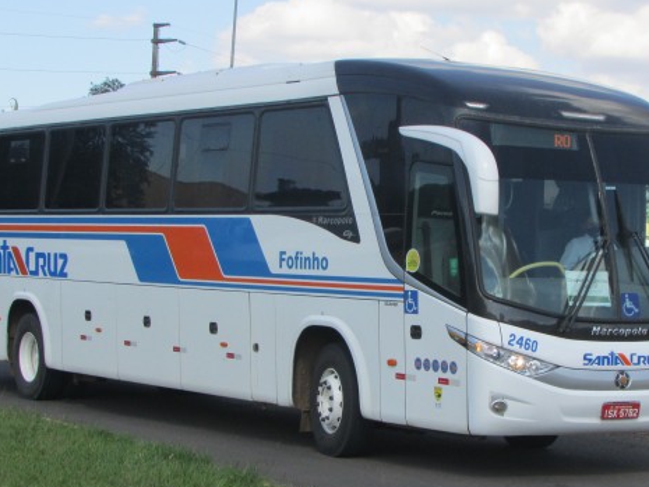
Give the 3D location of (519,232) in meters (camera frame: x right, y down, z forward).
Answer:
(1.54, -0.09, 10.81)

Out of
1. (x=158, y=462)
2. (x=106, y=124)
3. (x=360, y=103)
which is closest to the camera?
(x=158, y=462)

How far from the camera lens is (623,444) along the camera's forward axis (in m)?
13.3

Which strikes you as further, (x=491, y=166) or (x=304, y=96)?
(x=304, y=96)

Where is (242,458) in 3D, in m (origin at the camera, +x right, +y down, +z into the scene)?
(-0.71, 1.86, 11.88)

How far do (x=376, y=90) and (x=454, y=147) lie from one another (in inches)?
52.6

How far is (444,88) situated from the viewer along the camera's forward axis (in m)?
11.2

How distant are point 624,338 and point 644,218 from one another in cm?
112

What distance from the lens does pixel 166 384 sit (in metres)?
14.5

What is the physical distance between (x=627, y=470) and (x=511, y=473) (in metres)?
1.01

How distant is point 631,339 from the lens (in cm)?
1083

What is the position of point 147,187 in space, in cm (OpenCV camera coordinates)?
(-191, -60, 1478)

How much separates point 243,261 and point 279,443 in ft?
5.82

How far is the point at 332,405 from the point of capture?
479 inches

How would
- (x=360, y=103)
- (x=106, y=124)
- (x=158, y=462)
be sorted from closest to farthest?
1. (x=158, y=462)
2. (x=360, y=103)
3. (x=106, y=124)

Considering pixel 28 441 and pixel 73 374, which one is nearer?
pixel 28 441

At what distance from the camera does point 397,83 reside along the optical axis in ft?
38.3

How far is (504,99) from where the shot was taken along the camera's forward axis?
1125 cm

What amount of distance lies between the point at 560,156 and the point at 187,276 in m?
4.51

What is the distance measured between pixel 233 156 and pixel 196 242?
3.29ft

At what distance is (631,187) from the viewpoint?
11.4 meters

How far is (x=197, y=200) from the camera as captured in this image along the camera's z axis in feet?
45.7
